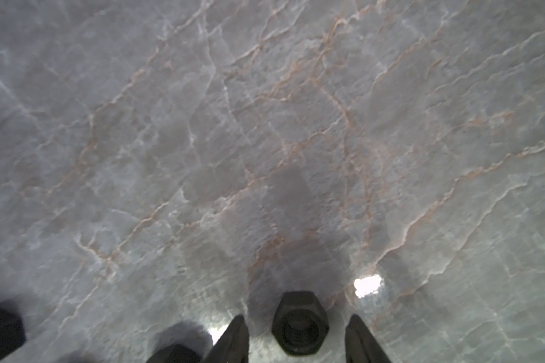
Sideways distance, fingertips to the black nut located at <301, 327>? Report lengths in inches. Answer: 0.1 to the right
